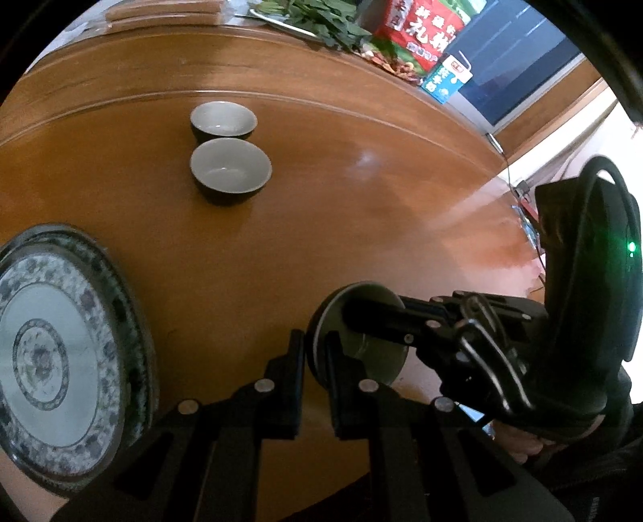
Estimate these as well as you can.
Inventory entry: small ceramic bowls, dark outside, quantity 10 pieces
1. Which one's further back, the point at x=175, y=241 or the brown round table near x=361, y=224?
brown round table near x=361, y=224
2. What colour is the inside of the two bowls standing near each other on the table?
White or light grey
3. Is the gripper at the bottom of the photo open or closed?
Slightly open
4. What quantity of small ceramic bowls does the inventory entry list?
The inventory entry lists 10 pieces.
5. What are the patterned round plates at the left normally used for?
Serving food
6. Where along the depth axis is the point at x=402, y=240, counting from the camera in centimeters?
25.5
